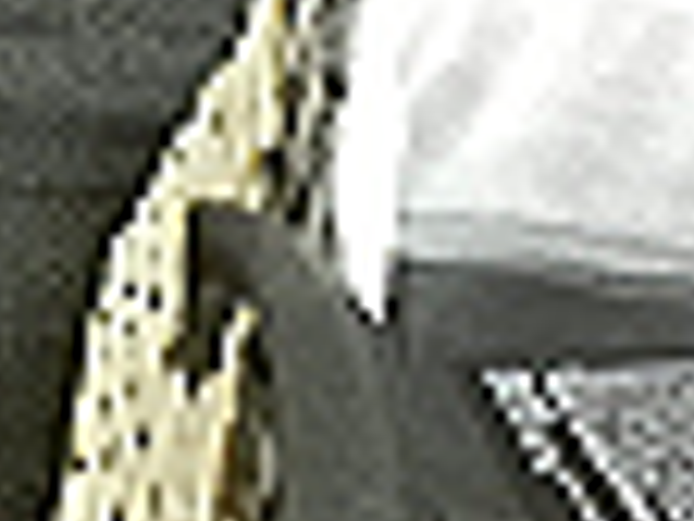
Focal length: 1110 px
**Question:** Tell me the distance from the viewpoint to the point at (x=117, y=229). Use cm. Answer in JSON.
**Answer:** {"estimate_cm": 34.1}

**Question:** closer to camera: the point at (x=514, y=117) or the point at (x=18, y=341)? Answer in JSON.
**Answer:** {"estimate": "point at (x=514, y=117)"}

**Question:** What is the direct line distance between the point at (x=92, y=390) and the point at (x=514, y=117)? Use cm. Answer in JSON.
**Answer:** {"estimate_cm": 12.6}

